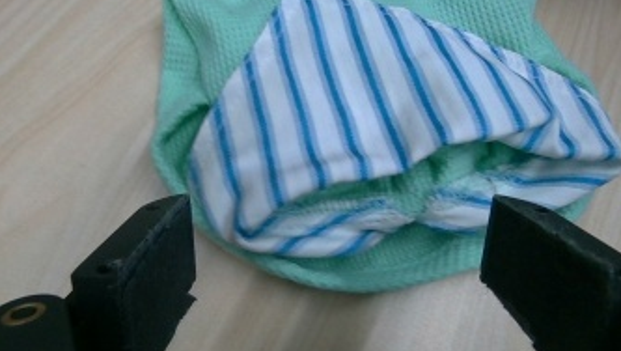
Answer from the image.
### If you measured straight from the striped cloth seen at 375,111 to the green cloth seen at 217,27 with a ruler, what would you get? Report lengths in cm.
7.0 centimeters

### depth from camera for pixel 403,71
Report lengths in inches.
5.3 inches

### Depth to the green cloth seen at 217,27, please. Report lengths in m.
0.154 meters

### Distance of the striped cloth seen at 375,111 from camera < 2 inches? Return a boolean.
false

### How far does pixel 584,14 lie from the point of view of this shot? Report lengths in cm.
20.7 centimeters

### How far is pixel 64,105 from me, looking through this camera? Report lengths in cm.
15.7 centimeters

